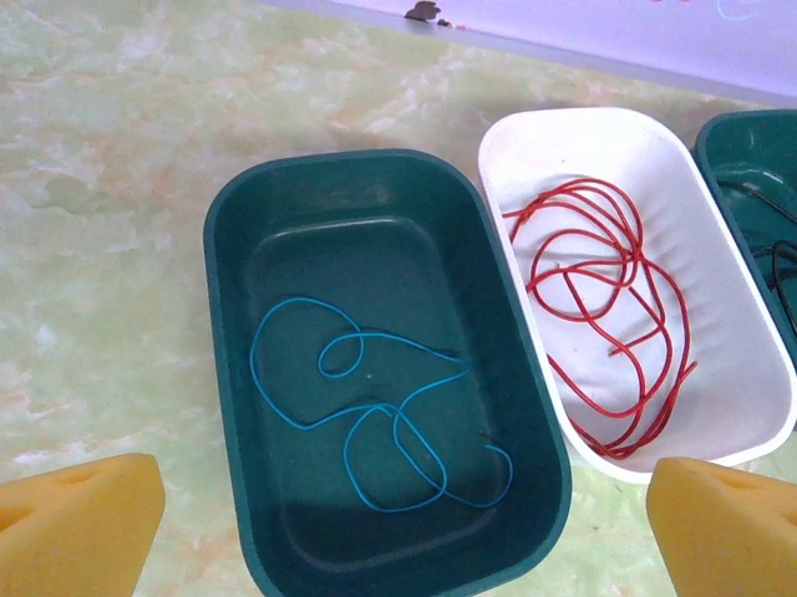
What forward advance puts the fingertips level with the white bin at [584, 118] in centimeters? 30.3 centimeters
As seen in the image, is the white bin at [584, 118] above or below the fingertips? above
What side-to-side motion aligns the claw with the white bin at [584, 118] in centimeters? right: 12.7 centimeters
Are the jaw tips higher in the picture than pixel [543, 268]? no
